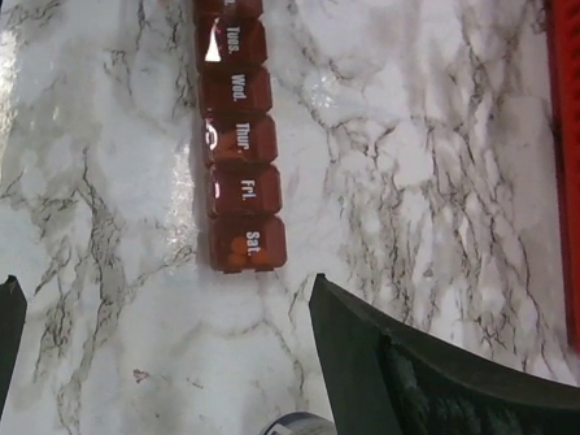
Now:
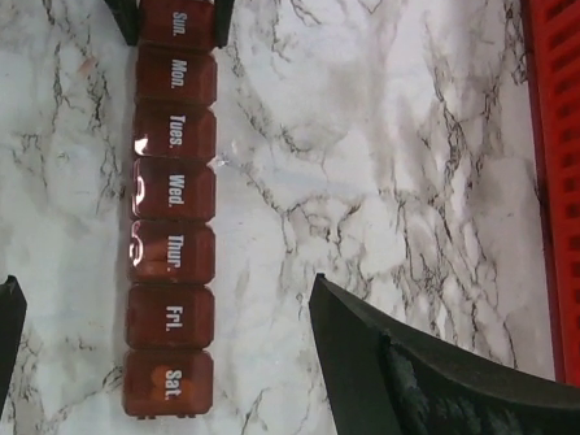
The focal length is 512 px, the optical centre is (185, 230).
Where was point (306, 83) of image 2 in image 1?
[350, 23]
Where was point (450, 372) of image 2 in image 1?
on the gripper
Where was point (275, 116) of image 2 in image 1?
[323, 48]
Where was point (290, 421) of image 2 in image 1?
hidden
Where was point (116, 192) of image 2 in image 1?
[188, 102]
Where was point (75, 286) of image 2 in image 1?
[153, 176]
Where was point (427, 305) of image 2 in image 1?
[451, 216]
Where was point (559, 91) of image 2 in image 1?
[574, 35]
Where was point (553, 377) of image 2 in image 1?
[561, 286]
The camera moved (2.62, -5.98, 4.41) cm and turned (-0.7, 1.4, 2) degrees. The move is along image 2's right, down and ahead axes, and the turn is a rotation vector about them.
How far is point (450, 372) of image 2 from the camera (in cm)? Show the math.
Same point in image 1: it moves with the camera, so can't triangulate
Estimated depth ≈ 8.2 cm
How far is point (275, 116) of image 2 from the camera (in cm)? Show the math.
Same point in image 1: (323, 48)
Lens distortion: small
With the camera's turn undone = (323, 48) rotated by (0.7, -1.4, -2) degrees = (304, 38)
Disparity in y = 38 − 116 = -78 px
Pixels from centre = 38 − 230 = -192 px
Depth = (focal length × move down − pixels from centre × move ahead) / disparity = (512 × (-5.98) − (-192) × 4.41) / (-78) = (-3061.76 − (-846.72)) / (-78) = -2215.04 / (-78) = 28.4 cm
